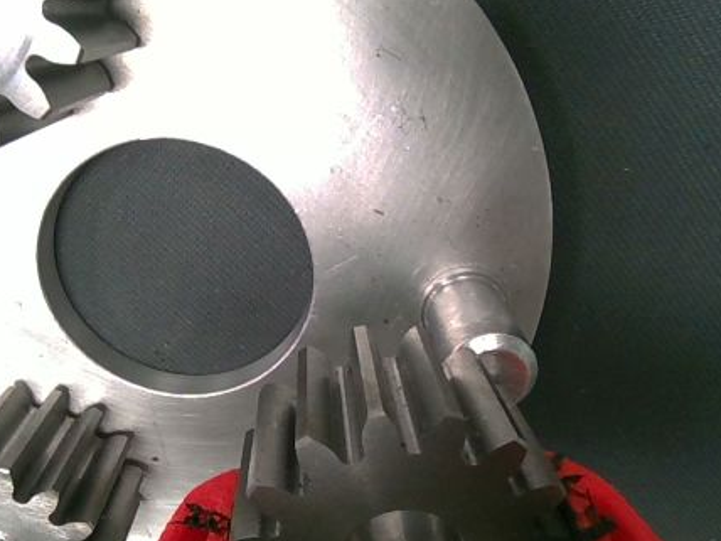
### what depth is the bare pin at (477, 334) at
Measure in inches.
4.0 inches

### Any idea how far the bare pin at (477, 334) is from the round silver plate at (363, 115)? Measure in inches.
1.6 inches

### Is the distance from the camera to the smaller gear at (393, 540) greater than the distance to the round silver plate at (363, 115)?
nope

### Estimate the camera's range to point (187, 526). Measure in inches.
2.9 inches

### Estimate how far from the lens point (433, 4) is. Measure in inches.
4.1 inches

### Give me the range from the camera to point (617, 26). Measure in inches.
4.5 inches

